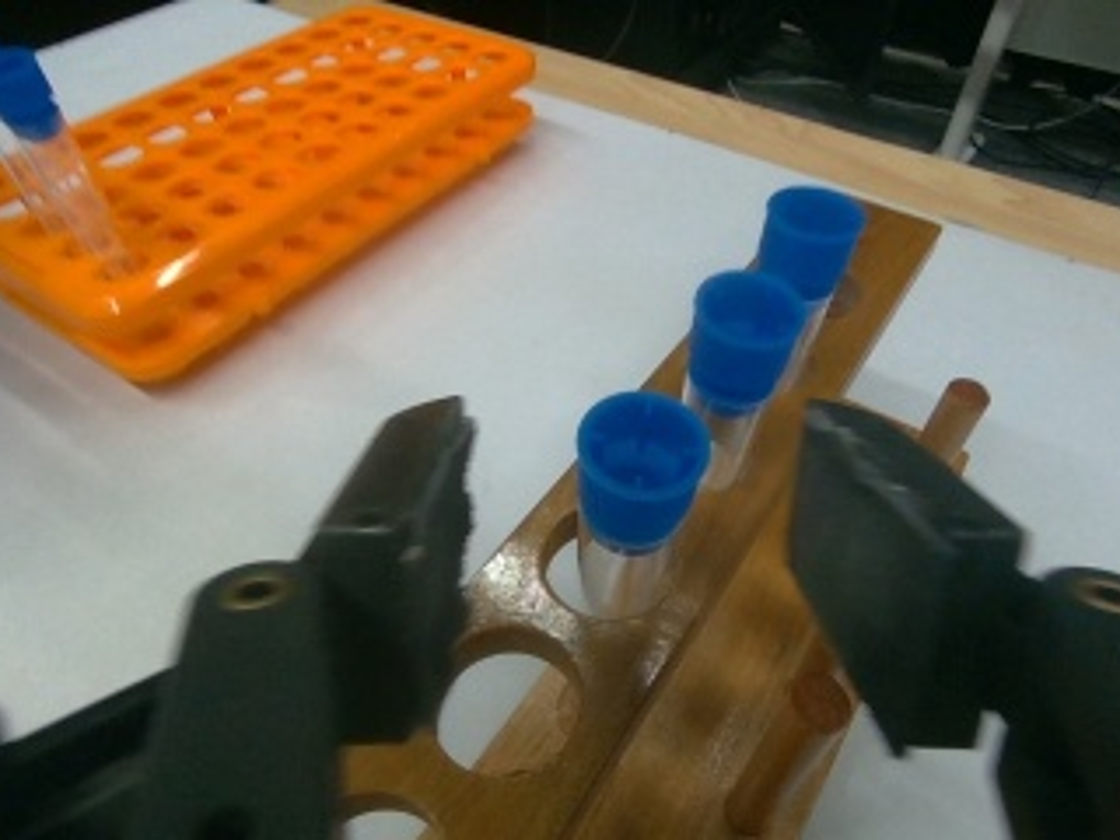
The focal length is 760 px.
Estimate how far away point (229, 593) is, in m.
0.069
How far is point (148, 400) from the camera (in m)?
0.276
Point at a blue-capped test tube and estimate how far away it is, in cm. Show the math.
Pixel: (642, 435)
Opposite edges: (579, 505), (691, 505)
Apparent size = 691 − 579 = 112 px
Real size ≈ 1.4 cm
Distance from the camera = focal length × real size / apparent size = 760 × 1.4 / 112 = 9.5 cm
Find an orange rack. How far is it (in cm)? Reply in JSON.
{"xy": [271, 162], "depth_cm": 29.7}
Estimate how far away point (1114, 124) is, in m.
1.677
